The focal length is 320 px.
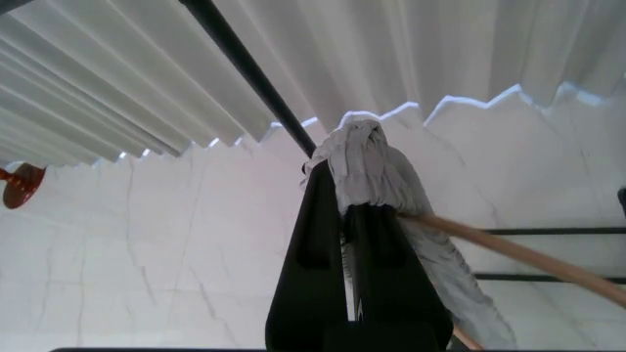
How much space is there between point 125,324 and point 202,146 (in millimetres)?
924

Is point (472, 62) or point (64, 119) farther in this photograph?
point (64, 119)

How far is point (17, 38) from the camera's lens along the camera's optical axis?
1103mm

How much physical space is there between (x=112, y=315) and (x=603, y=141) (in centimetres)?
209.6

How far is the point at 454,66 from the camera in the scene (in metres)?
1.122

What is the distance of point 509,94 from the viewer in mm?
1210

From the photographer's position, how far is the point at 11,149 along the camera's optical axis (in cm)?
178.4

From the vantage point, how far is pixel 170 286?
4.747 ft

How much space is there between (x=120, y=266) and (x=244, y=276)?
2.393ft

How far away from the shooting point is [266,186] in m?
1.475

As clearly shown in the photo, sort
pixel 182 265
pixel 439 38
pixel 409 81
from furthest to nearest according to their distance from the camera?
pixel 182 265, pixel 409 81, pixel 439 38

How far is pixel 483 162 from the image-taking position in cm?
115.4

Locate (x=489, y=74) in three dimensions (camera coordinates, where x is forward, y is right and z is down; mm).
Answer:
(1097, 615, -352)

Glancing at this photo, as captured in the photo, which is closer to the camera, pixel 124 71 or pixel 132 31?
pixel 132 31

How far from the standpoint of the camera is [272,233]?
1369mm

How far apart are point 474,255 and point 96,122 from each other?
181.1 centimetres

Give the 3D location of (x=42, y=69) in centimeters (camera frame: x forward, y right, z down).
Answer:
(123.2, -106.4, -41.8)

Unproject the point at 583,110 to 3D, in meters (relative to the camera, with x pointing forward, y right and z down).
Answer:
(1.098, 0.944, -0.227)

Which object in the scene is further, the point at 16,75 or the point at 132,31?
the point at 16,75

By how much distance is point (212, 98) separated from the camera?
130.7cm

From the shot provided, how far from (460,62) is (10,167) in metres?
2.647

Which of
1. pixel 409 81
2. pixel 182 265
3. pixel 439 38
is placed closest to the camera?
pixel 439 38

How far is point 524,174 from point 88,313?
200.3 centimetres
